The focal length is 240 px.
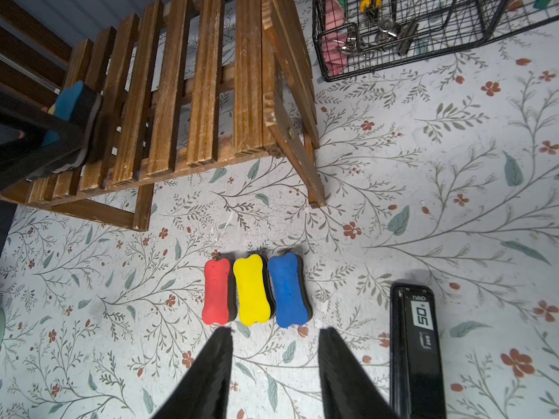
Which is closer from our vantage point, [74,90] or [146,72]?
[74,90]

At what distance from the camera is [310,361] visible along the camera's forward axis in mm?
250

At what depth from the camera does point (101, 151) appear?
0.223 m

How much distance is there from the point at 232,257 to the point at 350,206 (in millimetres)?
165

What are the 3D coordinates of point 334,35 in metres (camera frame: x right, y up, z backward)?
(0.076, 0.227, -0.326)

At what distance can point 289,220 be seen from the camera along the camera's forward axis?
0.993 ft

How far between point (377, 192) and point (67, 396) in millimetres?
516

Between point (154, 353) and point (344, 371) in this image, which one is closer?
point (344, 371)

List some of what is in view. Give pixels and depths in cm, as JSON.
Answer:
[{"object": "black stapler", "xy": [417, 348], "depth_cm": 18.8}]

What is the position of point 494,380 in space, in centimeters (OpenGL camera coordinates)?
(18.0, -13.3, -20.2)

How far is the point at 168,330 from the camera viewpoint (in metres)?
0.319

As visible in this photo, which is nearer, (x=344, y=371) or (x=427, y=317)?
(x=344, y=371)

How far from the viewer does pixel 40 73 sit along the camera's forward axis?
27.5 centimetres

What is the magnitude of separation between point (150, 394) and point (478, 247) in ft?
1.347

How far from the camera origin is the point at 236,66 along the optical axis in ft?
0.627

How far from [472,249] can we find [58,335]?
59.8 cm

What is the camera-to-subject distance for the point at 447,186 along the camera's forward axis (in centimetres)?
25.2

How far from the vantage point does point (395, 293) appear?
0.764 ft
